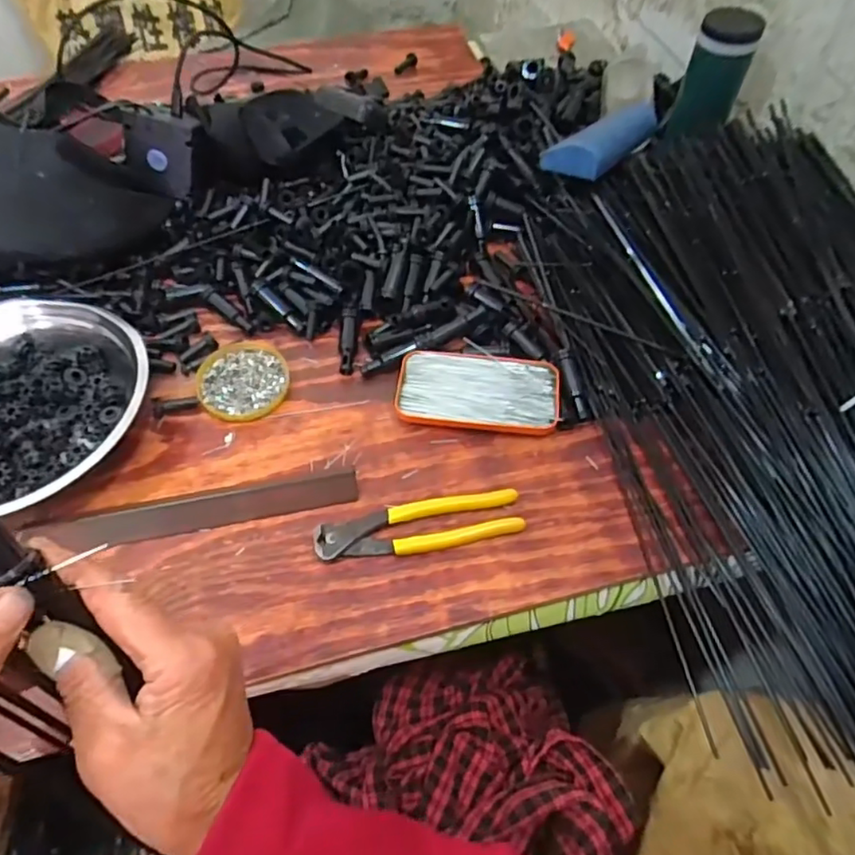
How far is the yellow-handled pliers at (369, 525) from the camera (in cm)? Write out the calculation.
Edge pixels: (314, 541), (517, 500)
Physical size across the line of sight ≈ 16.7 cm
Size in pixels = √((517 - 314)² + (541 - 500)²) = 207 px
Focal length ≈ 610 px
Distance from the camera = focal length · physical size / size in pixels = 610 · 16.7 / 207 = 49.2 cm
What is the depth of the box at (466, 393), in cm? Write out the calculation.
Edge pixels: (396, 384), (560, 400)
Physical size across the line of sight ≈ 15.1 cm
Size in pixels = √((560 - 396)² + (400 - 384)²) = 165 px
Distance from the camera = focal length · physical size / size in pixels = 610 · 15.1 / 165 = 55.8 cm
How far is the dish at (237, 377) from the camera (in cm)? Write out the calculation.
Edge pixels: (196, 381), (290, 381)
Physical size across the line of sight ≈ 8.9 cm
Size in pixels = 290 - 196 = 94 px
Distance from the camera = focal length · physical size / size in pixels = 610 · 8.9 / 94 = 57.8 cm
